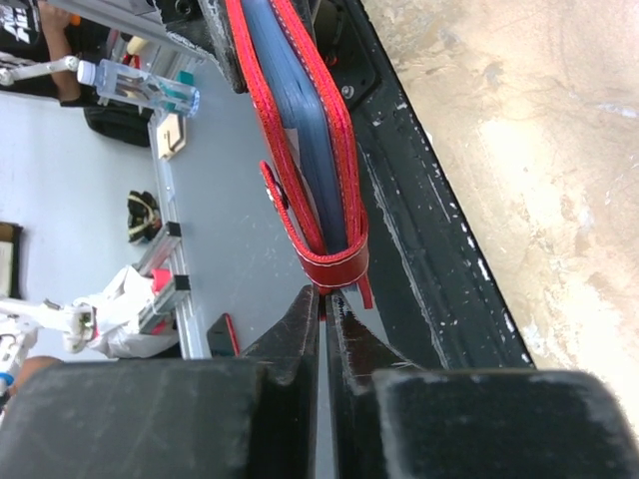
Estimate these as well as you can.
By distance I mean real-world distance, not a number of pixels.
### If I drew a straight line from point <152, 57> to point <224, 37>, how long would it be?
Approximately 1113 millimetres.

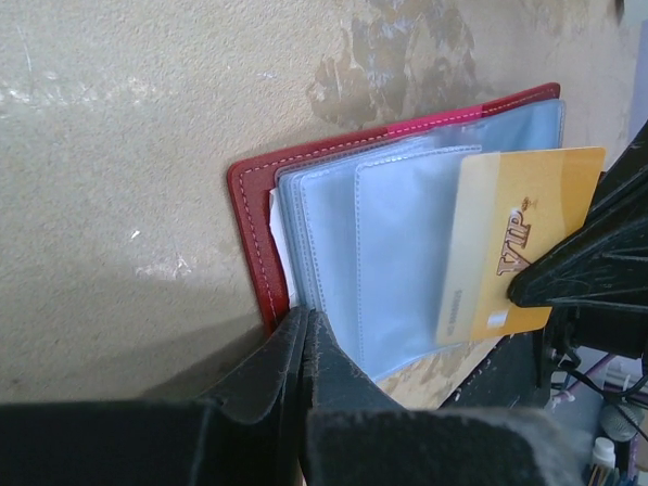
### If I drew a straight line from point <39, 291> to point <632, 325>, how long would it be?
Approximately 448 millimetres.

